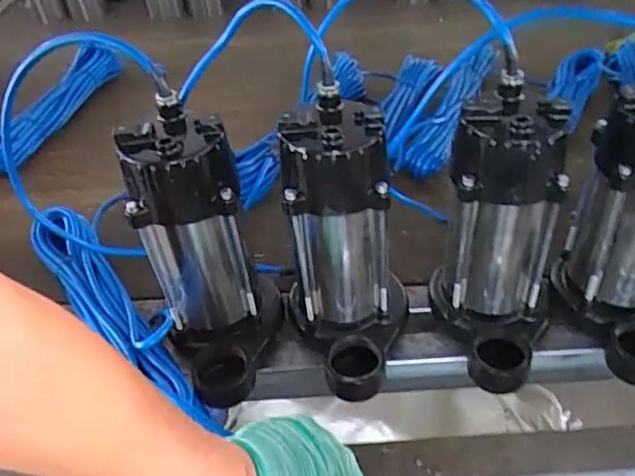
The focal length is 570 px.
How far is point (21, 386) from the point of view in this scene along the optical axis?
0.865ft

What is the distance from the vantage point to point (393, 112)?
881 millimetres

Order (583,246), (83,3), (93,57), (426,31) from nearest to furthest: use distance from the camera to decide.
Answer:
(583,246) → (93,57) → (426,31) → (83,3)

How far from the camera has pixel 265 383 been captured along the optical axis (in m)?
0.58

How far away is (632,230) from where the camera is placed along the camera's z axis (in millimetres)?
503

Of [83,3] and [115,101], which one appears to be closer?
[115,101]

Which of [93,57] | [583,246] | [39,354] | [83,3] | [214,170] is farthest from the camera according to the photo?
[83,3]

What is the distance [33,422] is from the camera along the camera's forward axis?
0.27 metres

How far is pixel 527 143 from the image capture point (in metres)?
0.42

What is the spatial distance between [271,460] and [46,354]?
199 millimetres

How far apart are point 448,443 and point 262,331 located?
0.20 metres

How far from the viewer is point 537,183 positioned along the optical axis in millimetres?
447

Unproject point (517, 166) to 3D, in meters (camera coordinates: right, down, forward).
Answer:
(0.155, -0.056, 0.435)

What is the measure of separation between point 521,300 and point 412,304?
121mm

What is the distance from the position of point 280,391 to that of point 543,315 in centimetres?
27.7

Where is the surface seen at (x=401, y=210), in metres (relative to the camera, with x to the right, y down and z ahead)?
(0.103, -0.034, 0.695)

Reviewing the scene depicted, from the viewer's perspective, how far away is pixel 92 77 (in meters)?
1.05

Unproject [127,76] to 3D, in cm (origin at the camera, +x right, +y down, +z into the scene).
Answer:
(-36.0, -30.7, 110.1)

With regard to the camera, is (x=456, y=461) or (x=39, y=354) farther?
(x=456, y=461)

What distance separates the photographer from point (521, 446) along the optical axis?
1.622 ft

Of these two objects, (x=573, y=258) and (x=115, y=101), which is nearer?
(x=573, y=258)

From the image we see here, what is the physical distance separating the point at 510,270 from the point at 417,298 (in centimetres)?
12.7

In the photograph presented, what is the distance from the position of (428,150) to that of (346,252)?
12.22 inches
